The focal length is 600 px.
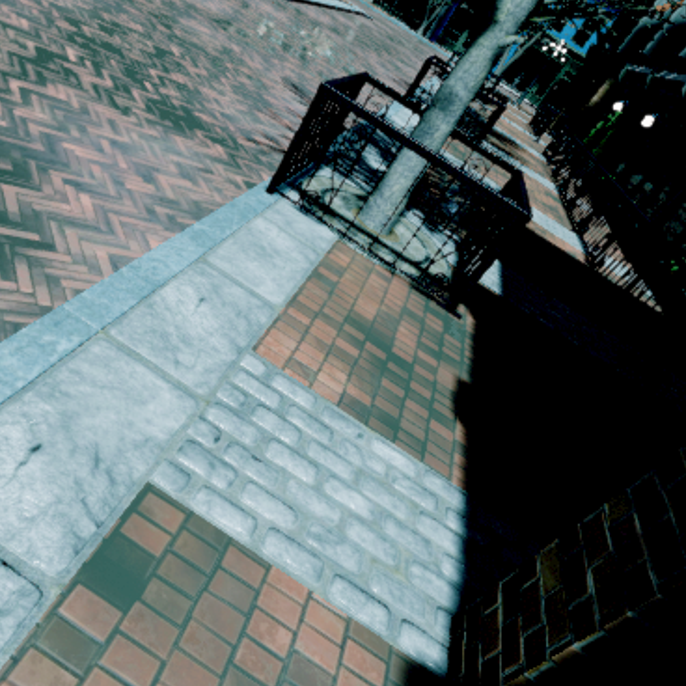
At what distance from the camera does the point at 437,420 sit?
4.09 m

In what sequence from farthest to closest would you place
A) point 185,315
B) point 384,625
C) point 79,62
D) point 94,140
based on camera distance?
point 79,62 → point 94,140 → point 185,315 → point 384,625

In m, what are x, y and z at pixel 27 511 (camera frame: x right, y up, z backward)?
(-1.12, -0.60, -1.92)

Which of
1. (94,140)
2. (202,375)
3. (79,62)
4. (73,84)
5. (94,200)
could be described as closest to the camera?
(202,375)

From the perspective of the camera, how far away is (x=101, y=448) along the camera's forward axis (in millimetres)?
2315

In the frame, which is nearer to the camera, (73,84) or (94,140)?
(94,140)

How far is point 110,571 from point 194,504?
48 cm

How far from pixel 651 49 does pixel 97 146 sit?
23.6 meters

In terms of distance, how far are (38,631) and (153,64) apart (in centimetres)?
724

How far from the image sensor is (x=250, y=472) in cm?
270

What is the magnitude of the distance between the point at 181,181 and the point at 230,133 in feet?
6.45

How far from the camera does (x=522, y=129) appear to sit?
2566 cm

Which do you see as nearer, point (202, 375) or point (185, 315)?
point (202, 375)

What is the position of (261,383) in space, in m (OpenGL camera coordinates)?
(-0.47, -0.23, -3.28)

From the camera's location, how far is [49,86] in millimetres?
5144

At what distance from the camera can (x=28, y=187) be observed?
3.75 m

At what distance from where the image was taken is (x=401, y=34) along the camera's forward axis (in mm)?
37136

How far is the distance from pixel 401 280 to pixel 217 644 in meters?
4.17

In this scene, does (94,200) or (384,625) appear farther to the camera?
(94,200)

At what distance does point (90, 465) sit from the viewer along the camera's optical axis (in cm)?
222

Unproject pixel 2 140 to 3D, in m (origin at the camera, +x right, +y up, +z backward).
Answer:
(-2.44, 1.44, -4.02)

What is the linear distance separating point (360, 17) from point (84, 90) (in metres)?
29.1

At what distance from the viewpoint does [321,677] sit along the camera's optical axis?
7.03 ft
